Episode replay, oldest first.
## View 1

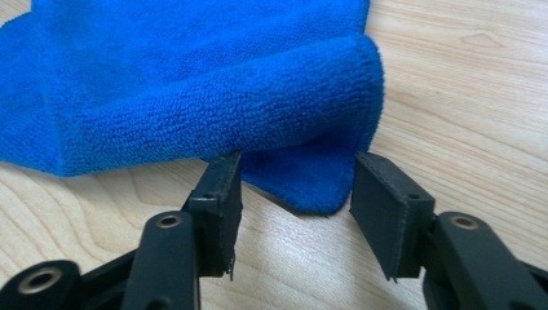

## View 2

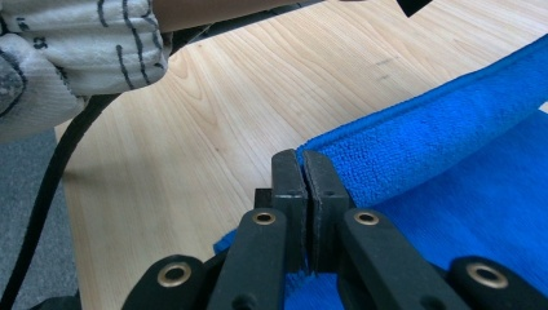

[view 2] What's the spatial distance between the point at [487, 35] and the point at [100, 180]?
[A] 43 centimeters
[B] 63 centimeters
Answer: A
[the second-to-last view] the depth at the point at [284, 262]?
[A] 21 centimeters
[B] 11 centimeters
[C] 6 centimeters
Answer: B
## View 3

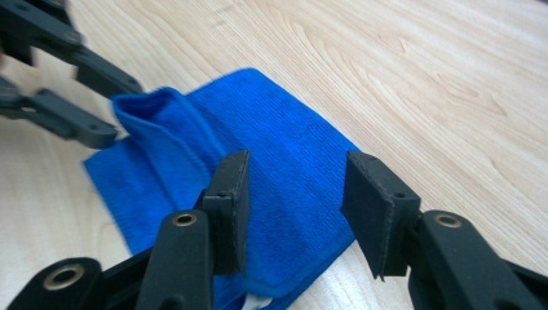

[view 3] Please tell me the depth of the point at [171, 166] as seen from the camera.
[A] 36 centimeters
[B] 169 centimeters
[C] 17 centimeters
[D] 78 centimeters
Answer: C
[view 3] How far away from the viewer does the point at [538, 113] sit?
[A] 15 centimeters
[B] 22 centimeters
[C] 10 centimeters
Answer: B
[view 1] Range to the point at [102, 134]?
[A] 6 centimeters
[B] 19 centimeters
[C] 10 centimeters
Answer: C
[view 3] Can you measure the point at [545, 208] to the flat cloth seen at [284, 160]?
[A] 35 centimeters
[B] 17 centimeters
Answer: B
